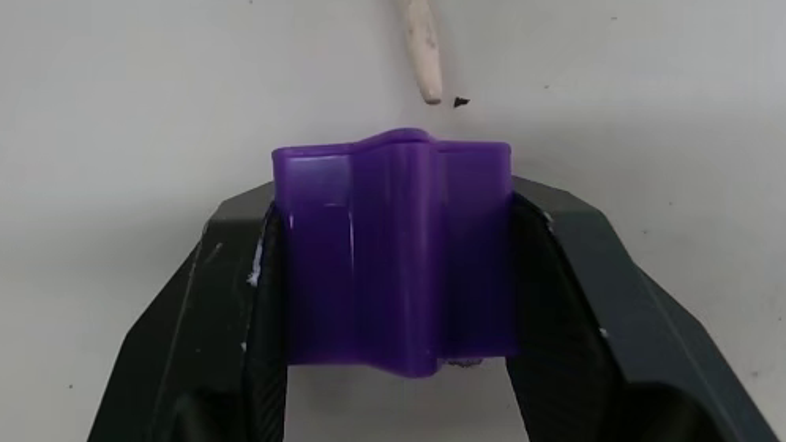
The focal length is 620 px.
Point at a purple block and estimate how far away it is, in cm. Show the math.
Pixel: (396, 215)
Edge pixels: (390, 132), (403, 374)
Size in the image = √((403 - 390)² + (374 - 132)²) = 242 px
Physical size ≈ 3.0 cm
Depth = focal length × physical size / size in the image = 620 × 3.0 / 242 = 7.7 cm
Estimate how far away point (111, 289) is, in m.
0.10
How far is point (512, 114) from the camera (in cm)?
10.2
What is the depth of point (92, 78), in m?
0.11
